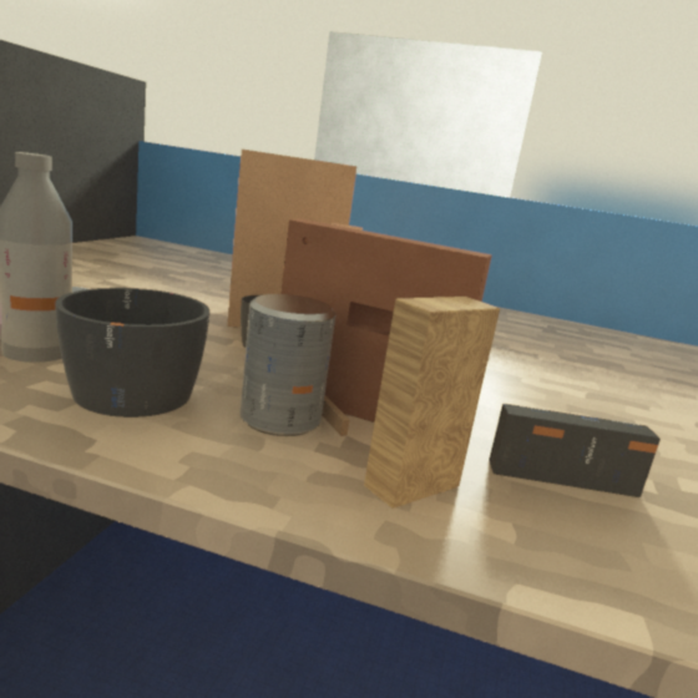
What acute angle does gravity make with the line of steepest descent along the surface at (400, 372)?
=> Approx. 0 deg.
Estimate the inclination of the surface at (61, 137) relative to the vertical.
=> Approx. 0 deg.
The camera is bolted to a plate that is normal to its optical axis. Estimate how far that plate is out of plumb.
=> Approx. 17 deg.
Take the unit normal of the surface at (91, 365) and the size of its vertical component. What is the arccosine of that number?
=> Approx. 82 deg.
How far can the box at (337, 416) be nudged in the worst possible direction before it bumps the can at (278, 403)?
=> Approx. 0.005 metres.
